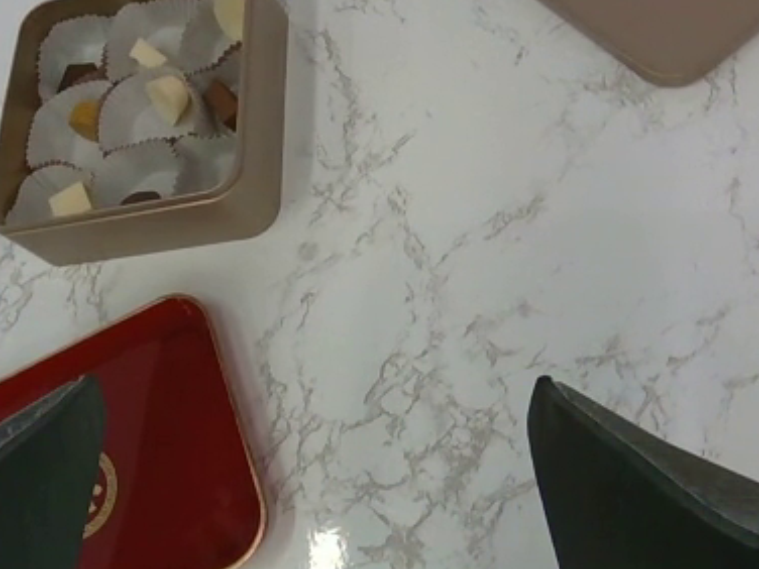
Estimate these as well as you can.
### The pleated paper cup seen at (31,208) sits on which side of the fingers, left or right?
My answer: left.

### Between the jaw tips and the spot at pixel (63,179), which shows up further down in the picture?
The jaw tips are further down in the picture.

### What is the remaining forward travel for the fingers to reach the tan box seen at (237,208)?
Estimated 259 millimetres.

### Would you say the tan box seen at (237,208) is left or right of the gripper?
Left, as far as I can tell.

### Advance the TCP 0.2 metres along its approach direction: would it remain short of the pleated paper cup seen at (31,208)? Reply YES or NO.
YES

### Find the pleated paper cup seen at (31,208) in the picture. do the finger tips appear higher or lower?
In the picture, the finger tips appear lower than the pleated paper cup seen at (31,208).

